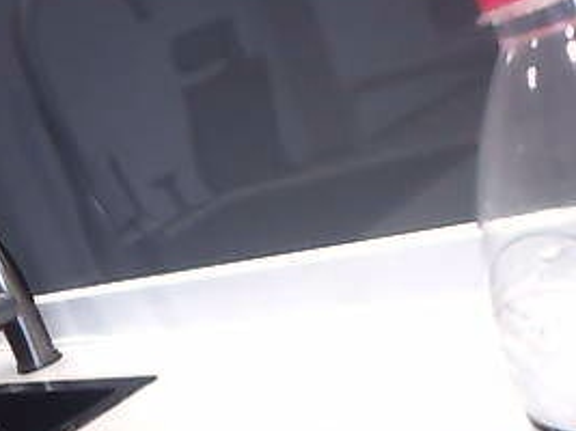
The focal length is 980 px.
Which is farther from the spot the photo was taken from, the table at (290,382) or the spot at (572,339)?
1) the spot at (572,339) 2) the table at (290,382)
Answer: 2)
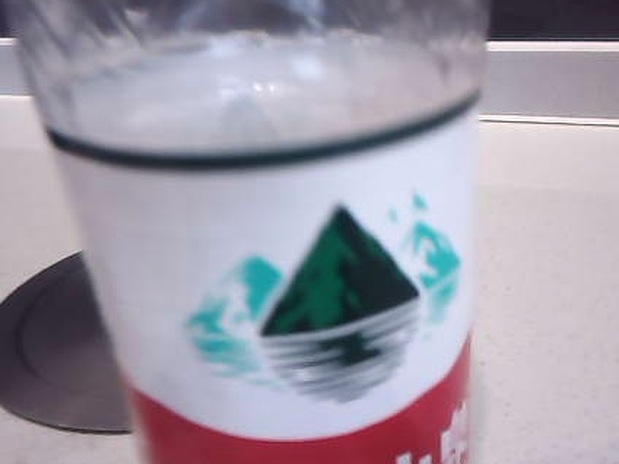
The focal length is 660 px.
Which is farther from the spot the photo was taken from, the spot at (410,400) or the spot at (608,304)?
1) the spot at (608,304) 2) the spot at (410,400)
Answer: 1)
